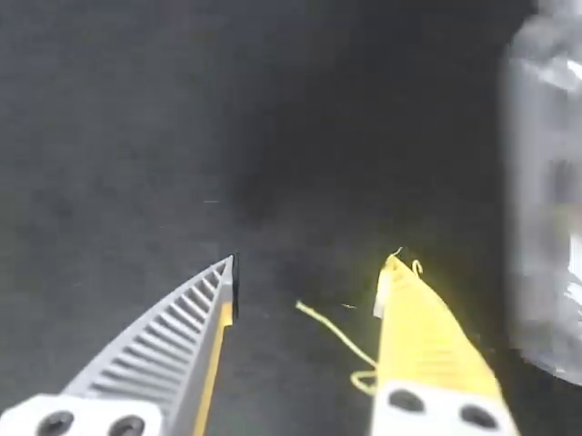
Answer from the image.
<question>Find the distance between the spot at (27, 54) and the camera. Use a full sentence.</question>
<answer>The estimated depth of the spot at (27, 54) from the camera is 14.2 cm.</answer>
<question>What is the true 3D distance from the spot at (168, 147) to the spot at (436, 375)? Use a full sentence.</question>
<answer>The 3D distance between the spot at (168, 147) and the spot at (436, 375) comes to 11.0 cm.</answer>
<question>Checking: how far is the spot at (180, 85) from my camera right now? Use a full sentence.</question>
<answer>From the viewpoint of this photo, the spot at (180, 85) is 14.2 cm away.</answer>
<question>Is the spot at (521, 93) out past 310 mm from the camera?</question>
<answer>no</answer>
